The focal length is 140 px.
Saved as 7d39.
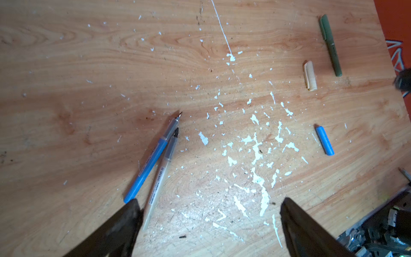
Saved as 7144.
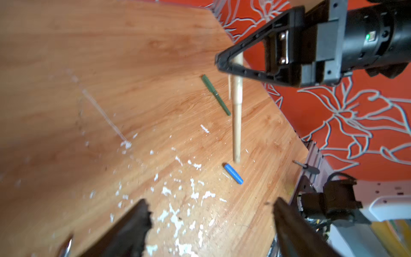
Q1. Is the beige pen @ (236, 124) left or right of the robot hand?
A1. Right

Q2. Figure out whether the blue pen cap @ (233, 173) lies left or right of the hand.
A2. Right

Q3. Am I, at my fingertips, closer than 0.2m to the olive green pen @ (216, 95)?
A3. No

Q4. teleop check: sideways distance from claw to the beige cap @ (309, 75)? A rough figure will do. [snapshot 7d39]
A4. Right 0.21m

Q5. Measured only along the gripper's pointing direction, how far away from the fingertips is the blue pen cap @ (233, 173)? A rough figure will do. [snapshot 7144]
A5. About 0.20m

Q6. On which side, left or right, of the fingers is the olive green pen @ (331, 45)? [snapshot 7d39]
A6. Right

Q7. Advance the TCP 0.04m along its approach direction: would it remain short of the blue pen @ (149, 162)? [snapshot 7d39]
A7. Yes

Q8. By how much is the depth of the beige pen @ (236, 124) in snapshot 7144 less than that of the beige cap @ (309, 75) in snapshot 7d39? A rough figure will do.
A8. 0.11m

